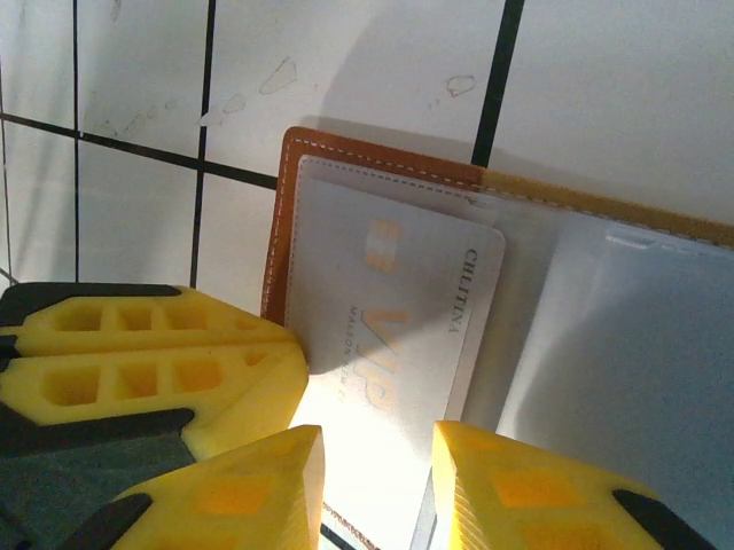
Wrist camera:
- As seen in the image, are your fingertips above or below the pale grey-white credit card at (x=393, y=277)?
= below
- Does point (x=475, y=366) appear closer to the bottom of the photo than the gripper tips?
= no
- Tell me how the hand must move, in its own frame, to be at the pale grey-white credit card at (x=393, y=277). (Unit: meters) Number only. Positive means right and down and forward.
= (+0.004, -0.026, +0.027)
